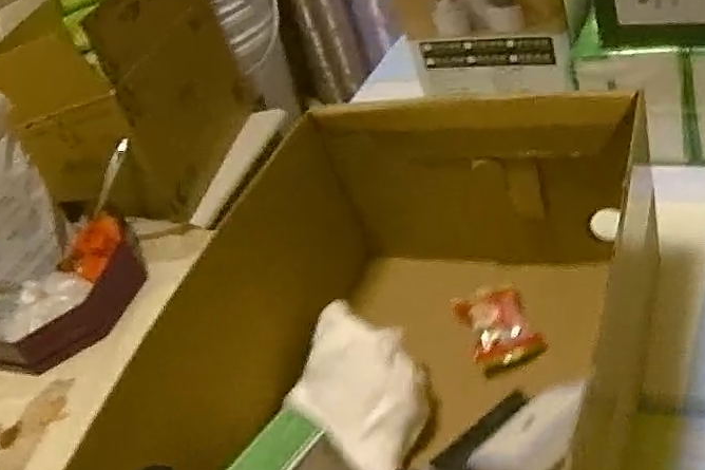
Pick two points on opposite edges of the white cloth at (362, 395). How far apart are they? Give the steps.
Physical span ≈ 7.6 cm
Endpoints: (306, 366), (422, 428)
Span in the image = √((422 − 306)² + (428 − 366)²) = 132 px
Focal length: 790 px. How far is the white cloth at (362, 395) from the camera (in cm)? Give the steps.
Distance = focal length × physical span ÷ span in the image = 790 × 7.6 ÷ 132 = 45.5 cm
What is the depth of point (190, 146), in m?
1.325
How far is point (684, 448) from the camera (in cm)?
39.8
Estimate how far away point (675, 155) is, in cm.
56.0
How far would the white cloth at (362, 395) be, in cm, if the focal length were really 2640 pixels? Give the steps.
Distance = focal length × physical span ÷ span in the image = 2640 × 7.6 ÷ 132 = 152.0 cm
